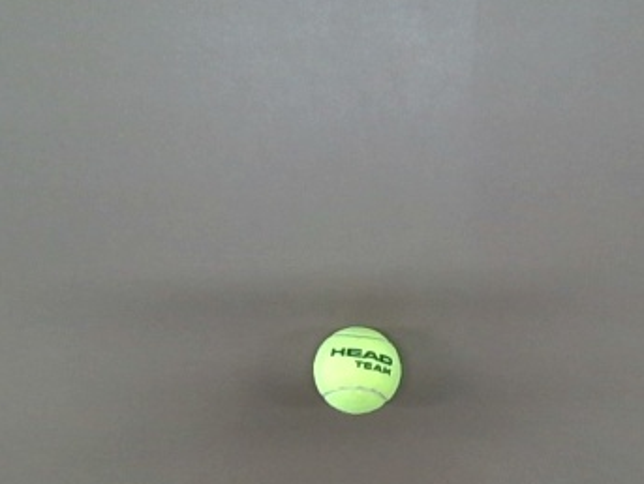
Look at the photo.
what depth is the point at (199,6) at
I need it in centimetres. about 55.4 cm
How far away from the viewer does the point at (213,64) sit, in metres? about 0.559 m
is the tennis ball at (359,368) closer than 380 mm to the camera no
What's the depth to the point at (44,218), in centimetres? about 58.4 cm
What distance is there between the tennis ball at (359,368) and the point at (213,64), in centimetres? about 25.3 cm
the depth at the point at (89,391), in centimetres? about 60.2 cm
